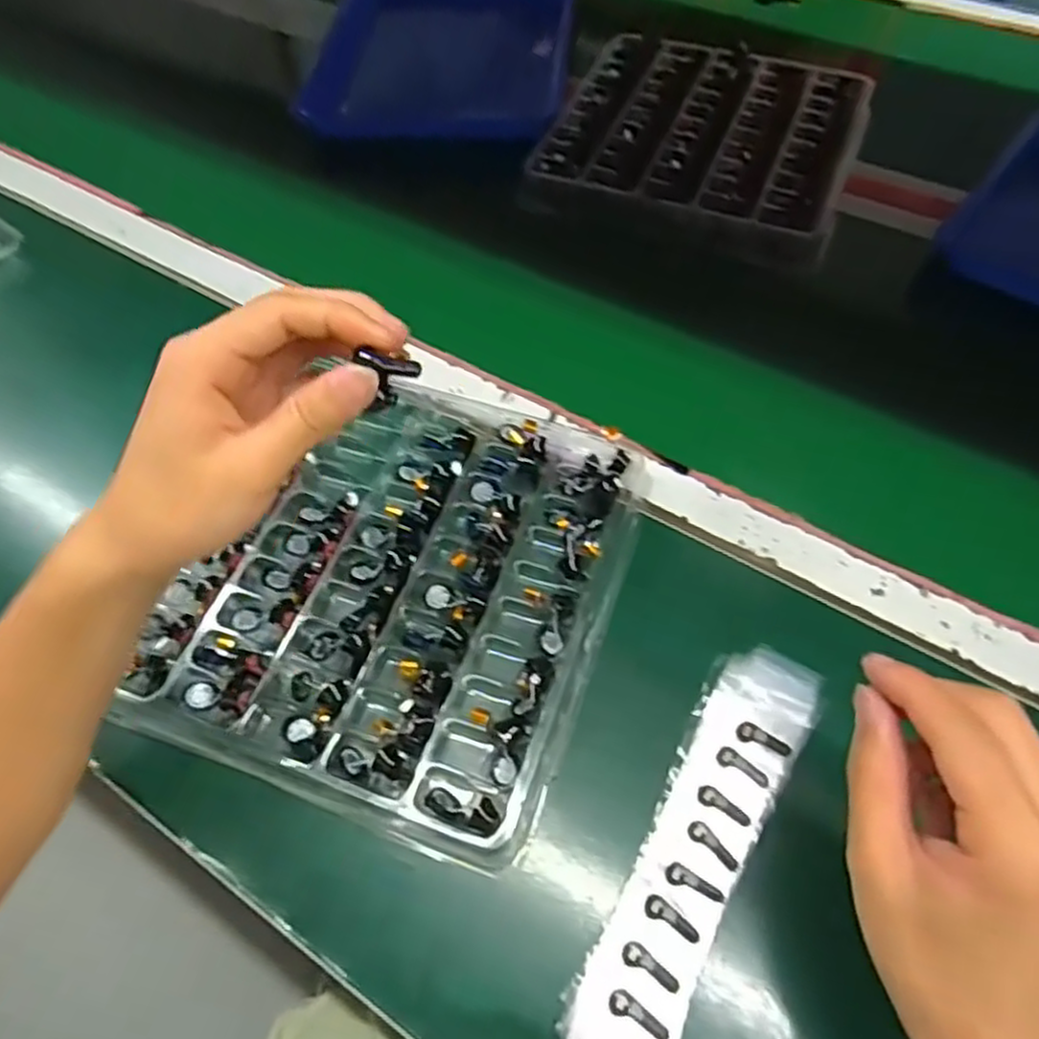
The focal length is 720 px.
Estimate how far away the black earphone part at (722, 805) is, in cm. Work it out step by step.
Endpoints: (697, 793), (750, 822)
Actual size ≈ 3.0 cm
Apparent size = √((750 − 697)² + (822 − 793)²) = 60 px
Depth = focal length × actual size ÷ apparent size = 720 × 3.0 ÷ 60 = 36.0 cm
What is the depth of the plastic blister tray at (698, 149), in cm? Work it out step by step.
Endpoints: (559, 114), (847, 175)
Actual size ≈ 26.2 cm
Apparent size = √((847 − 559)² + (175 − 114)²) = 294 px
Depth = focal length × actual size ÷ apparent size = 720 × 26.2 ÷ 294 = 64.2 cm
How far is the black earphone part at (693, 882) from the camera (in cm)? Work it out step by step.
Endpoints: (668, 865), (723, 903)
Actual size ≈ 3.1 cm
Apparent size = √((723 − 668)² + (903 − 865)²) = 67 px
Depth = focal length × actual size ÷ apparent size = 720 × 3.1 ÷ 67 = 33.3 cm
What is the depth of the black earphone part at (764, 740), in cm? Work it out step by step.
Endpoints: (736, 728), (791, 748)
Actual size ≈ 3.0 cm
Apparent size = √((791 − 736)² + (748 − 728)²) = 59 px
Depth = focal length × actual size ÷ apparent size = 720 × 3.0 ÷ 59 = 36.6 cm
